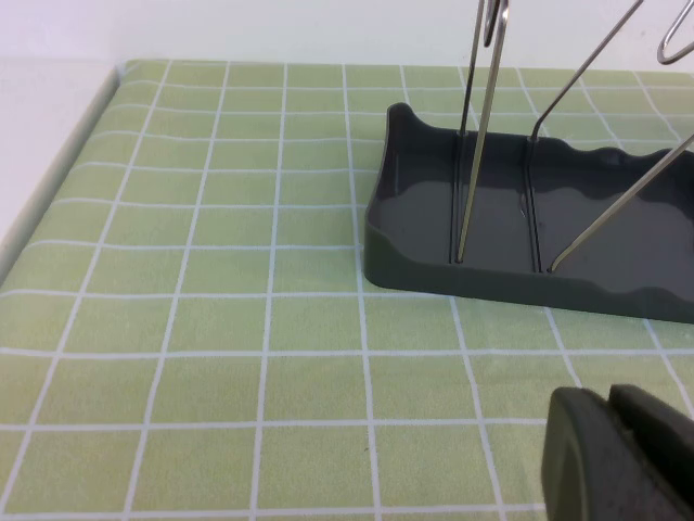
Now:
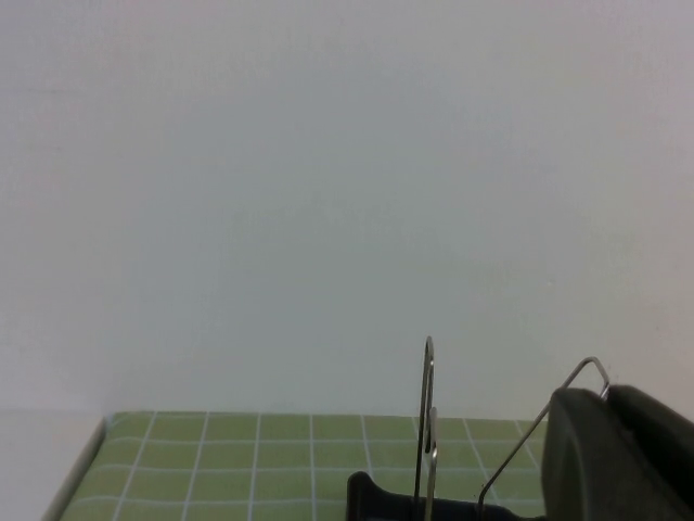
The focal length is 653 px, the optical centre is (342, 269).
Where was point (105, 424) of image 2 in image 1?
[118, 73]
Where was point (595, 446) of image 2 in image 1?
on the gripper
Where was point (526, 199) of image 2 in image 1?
out of view
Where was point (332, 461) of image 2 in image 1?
[368, 107]
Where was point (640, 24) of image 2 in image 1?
out of view
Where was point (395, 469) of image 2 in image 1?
[438, 114]
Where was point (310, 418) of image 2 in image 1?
[343, 69]
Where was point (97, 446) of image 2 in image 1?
[111, 92]
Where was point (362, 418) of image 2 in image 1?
[401, 69]
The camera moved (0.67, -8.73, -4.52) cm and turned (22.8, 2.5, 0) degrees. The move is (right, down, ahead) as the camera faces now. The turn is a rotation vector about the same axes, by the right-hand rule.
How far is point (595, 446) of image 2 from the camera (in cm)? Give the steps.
Same point in image 1: it moves with the camera, so can't triangulate
Estimated depth ≈ 8.9 cm
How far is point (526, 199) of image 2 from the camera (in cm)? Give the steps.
Same point in image 1: out of view, so can't triangulate
Estimated depth ≈ 58.0 cm
